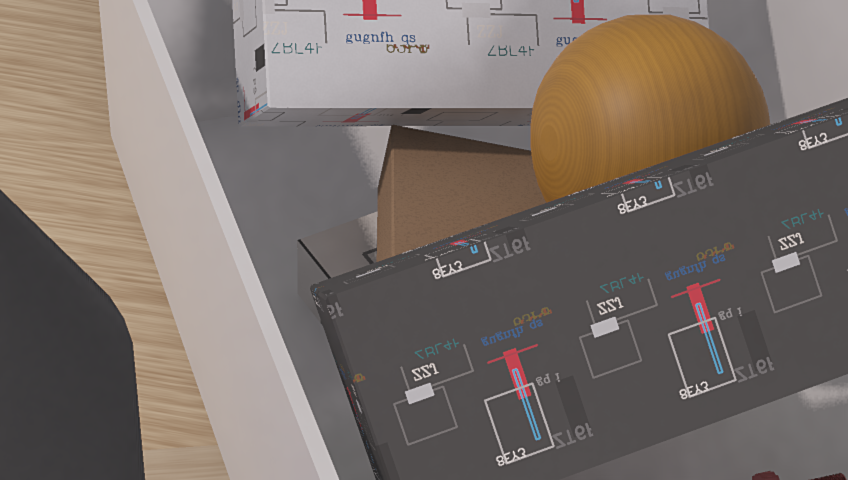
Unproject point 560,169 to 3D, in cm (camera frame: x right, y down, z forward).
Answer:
(4.5, -2.3, 63.2)

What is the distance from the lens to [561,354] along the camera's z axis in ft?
1.748

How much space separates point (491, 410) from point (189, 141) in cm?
15.1

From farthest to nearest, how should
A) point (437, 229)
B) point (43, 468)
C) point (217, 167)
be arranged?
point (217, 167)
point (437, 229)
point (43, 468)

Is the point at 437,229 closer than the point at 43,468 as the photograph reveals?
No

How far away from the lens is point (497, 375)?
0.531m

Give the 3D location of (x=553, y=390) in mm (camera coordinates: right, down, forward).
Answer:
(36, 41, 533)

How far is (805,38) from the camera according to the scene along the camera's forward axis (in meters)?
0.752

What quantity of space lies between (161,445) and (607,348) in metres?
0.211

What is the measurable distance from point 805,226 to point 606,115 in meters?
0.096

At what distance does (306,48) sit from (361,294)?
17.8 centimetres

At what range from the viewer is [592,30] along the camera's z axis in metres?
0.643

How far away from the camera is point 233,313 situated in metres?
0.598

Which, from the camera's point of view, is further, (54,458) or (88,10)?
(88,10)

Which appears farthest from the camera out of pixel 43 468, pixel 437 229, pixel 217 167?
pixel 217 167

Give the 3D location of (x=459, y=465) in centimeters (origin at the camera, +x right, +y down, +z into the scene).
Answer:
(1.0, 6.2, 53.0)

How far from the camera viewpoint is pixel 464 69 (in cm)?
70.1

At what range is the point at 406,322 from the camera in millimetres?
527

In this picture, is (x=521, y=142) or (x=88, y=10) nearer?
(x=521, y=142)

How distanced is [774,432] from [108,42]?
0.298 m

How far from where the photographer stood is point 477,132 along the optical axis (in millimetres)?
817

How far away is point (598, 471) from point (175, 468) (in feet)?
0.484

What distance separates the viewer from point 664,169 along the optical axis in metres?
0.569
